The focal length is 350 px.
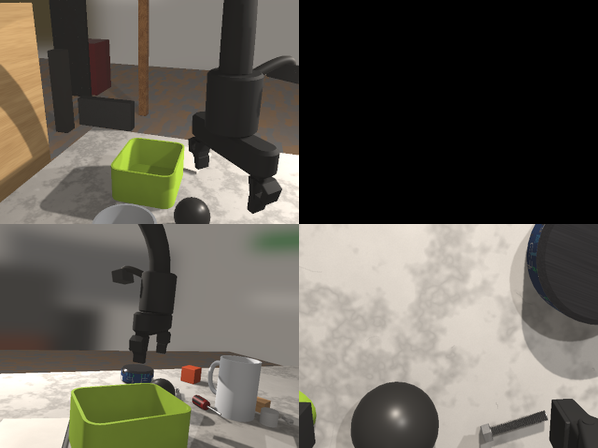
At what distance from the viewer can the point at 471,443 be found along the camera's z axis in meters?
0.268

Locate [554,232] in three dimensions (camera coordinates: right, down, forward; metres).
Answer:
(0.061, -0.059, 0.193)

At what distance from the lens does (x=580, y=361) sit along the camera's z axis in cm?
25.1

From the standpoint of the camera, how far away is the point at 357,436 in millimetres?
211

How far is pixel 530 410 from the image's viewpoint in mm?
261

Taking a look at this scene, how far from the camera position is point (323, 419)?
10.33 inches

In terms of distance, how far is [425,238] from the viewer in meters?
0.228

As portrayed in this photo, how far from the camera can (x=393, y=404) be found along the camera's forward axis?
210 millimetres

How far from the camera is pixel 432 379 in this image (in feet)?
0.834

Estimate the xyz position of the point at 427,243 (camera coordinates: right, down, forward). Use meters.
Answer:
(-0.014, -0.062, 0.229)

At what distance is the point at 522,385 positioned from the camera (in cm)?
25.5
